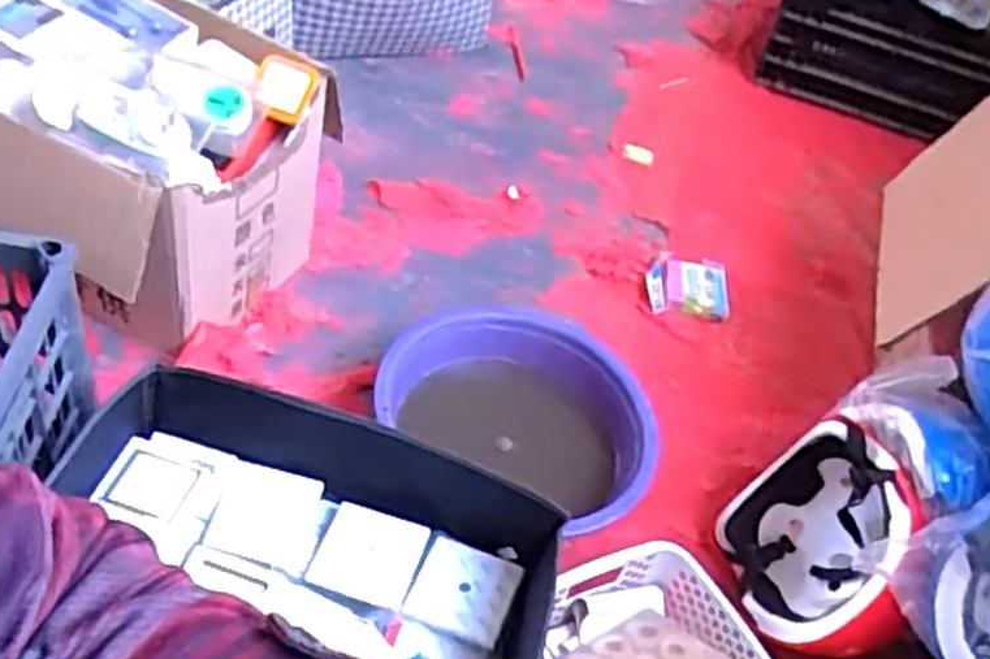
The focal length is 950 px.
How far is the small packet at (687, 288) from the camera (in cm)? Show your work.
Edge pixels: (645, 288), (728, 288)
Physical size: about 11.4 cm
Size in pixels = 728 - 645 = 83 px
Depth = focal length * physical size / size in pixels = 950 * 11.4 / 83 = 130.5 cm
